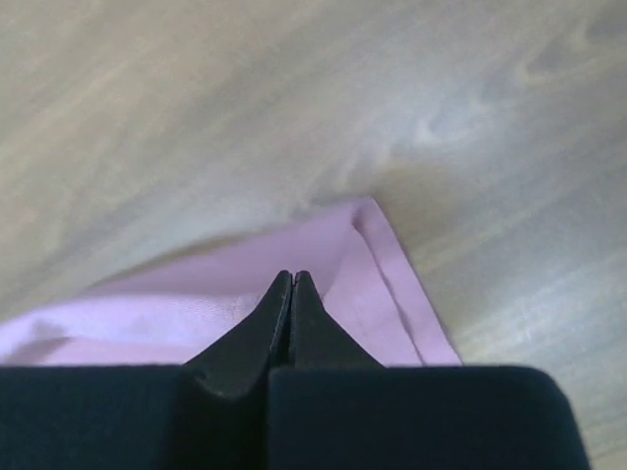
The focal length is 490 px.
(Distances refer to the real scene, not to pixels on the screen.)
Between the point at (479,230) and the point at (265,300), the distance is 141 mm.
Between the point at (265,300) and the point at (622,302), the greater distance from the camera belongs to the point at (622,302).
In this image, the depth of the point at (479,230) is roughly 227 mm.
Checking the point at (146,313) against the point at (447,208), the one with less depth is the point at (447,208).
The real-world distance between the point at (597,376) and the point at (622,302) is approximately 36 mm.
